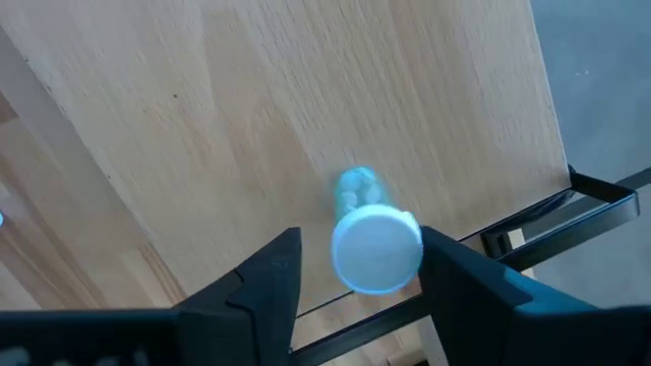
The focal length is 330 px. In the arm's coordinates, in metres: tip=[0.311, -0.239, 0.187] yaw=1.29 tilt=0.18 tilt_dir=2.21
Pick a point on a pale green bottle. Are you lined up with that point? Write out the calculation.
Pale green bottle: at (371, 236)
Going straight down, the gripper lands at: (364, 239)
Error right in the image ≈ -0.002 m
Error up in the image ≈ 0.009 m
Image right, in the arm's axes = (cos(yaw), sin(yaw)) = (cos(1.29), sin(1.29)) = (0.277, 0.961)
Image up, in the arm's axes = (-sin(yaw), cos(yaw)) = (-0.961, 0.277)
Move = error right × image right + error up × image up = -0.002 × (0.277, 0.961) + 0.009 × (-0.961, 0.277) = (-0.009, 0.001) m
New position = tip + move = (0.311, -0.239) + (-0.009, 0.001) = (0.302, -0.238) m
Length of the move = √((-0.009)² + 0.001²) = 0.009 m
Lined up (within 0.02 m)? 0.009 < 0.02, so yes
